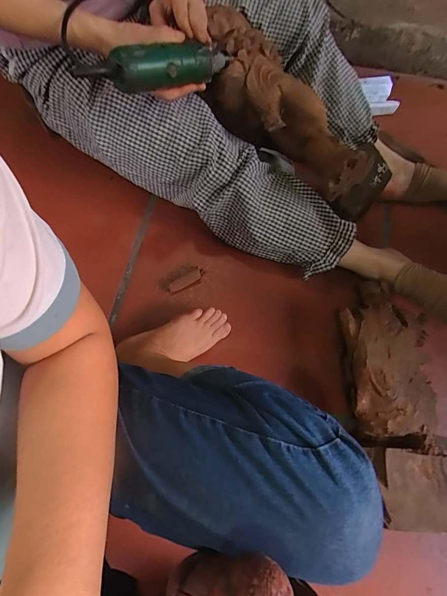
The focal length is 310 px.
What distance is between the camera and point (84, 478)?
7.90 inches

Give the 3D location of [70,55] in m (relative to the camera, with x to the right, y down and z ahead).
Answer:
(-0.201, -0.319, 0.414)

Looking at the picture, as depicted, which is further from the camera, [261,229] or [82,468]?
[261,229]

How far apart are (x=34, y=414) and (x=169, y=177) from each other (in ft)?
1.513

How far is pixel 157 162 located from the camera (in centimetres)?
55.1

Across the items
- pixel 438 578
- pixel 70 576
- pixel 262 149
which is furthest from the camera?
pixel 262 149

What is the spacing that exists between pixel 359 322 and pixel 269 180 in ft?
0.972

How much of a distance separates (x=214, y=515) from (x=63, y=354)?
16.7 cm

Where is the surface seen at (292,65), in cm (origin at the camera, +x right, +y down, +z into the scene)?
(13.8, -46.6, 63.1)

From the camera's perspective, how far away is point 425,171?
2.140 ft

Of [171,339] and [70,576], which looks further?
[171,339]

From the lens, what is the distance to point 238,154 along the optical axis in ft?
1.804

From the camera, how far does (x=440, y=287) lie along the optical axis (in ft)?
1.745

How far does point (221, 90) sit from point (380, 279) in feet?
1.395

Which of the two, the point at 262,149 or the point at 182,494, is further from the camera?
the point at 262,149

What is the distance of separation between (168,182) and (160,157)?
5.3 cm

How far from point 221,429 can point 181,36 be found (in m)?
0.490

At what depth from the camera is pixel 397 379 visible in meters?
0.494

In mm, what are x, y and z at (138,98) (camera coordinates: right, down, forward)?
(-138, -323, 509)

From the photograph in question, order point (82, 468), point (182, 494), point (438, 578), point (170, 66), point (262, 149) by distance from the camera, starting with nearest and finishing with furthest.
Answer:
point (82, 468), point (182, 494), point (170, 66), point (438, 578), point (262, 149)

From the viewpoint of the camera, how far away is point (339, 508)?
218 mm

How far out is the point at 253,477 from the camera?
232 millimetres

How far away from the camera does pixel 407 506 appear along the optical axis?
0.429m
